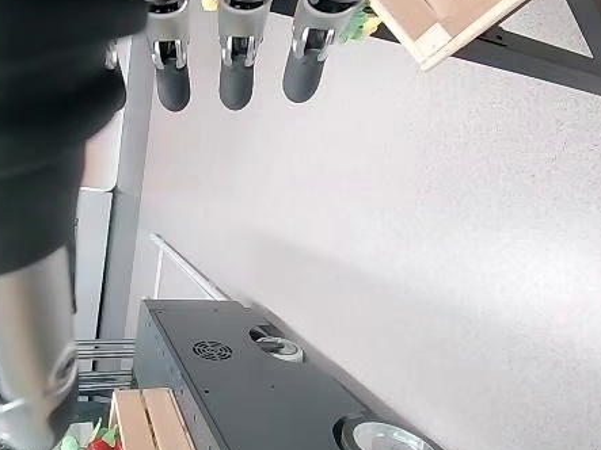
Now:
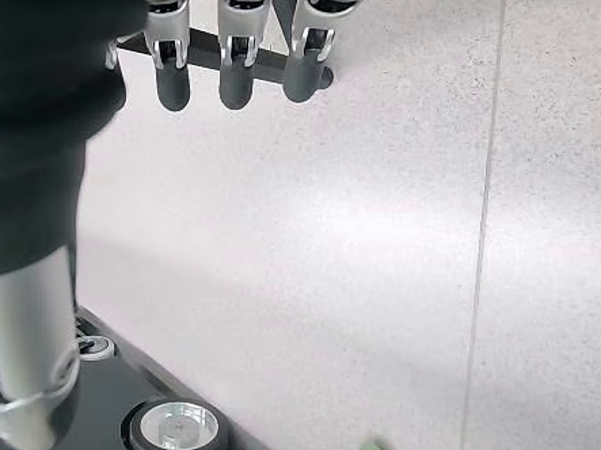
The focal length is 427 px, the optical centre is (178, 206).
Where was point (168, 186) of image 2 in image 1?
[389, 197]
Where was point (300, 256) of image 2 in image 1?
[582, 290]
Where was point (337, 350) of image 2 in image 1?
out of view
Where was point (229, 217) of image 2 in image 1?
[475, 236]
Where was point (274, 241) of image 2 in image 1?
[542, 269]
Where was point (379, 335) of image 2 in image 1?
out of view
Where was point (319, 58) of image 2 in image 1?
on the gripper
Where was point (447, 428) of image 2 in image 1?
out of view
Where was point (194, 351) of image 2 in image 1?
[408, 376]
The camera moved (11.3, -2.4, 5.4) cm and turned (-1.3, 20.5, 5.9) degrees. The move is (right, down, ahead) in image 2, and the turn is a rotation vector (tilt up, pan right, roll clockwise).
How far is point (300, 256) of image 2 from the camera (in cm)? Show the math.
Match in image 1: (582, 290)
Lens distortion: small
Without the rotation = (582, 290) rotated by (1.3, -20.5, -5.9) degrees = (362, 237)
Shift in x = 362 - 300 = 62 px
Pixels from centre = 362 - 178 = 184 px
Depth = (focal length * move right - pixels from centre * move ahead) / shift = (427 * 11.3 - 184 * 5.4) / 62 = (4825.1 - 993.6) / 62 = 3831.5 / 62 = 61.8 cm
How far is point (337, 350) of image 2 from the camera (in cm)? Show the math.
Match in image 1: out of view, so can't triangulate
Depth: about 56.9 cm
